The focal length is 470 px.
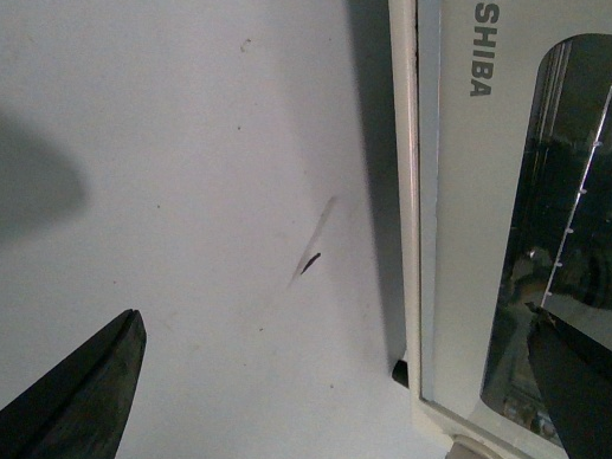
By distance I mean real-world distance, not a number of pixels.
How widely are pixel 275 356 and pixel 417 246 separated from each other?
0.08 metres

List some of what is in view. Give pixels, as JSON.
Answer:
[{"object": "window", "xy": [605, 198]}]

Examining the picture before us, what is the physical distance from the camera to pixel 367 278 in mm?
259

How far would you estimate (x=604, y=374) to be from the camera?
0.270 feet

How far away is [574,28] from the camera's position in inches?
4.63

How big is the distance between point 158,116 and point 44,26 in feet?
0.10

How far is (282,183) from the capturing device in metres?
0.16

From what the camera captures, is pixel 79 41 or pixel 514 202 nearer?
pixel 79 41

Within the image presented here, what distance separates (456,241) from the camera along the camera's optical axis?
0.633 feet

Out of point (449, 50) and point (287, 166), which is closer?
point (449, 50)

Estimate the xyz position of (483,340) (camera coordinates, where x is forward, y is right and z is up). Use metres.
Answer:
(0.231, 0.085, -0.053)

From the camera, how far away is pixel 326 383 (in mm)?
257

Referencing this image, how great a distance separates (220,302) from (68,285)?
0.06m

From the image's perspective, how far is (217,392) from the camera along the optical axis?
0.17m

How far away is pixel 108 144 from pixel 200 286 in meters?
0.06

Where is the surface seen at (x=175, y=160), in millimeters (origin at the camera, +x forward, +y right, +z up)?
(120, -34, 18)

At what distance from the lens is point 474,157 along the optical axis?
0.525 feet
